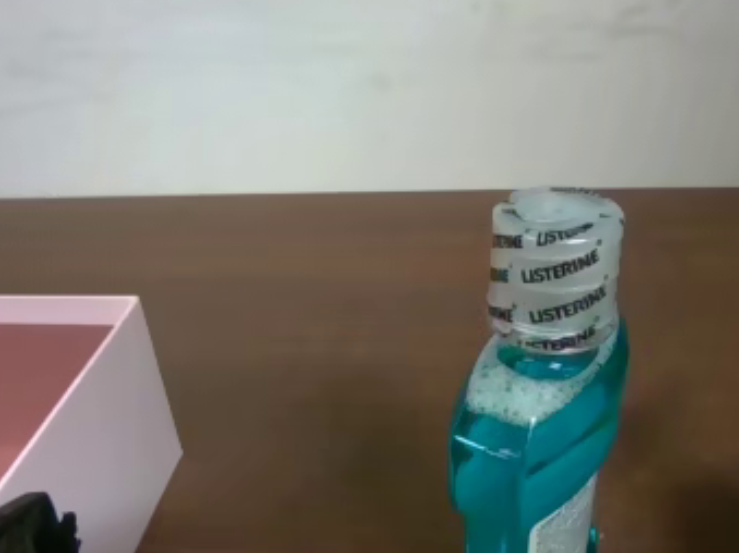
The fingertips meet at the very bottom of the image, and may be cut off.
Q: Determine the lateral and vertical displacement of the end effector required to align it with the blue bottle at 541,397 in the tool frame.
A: Right 1.3 inches, then down 1.2 inches.
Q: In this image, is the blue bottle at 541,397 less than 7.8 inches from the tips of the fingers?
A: Yes.
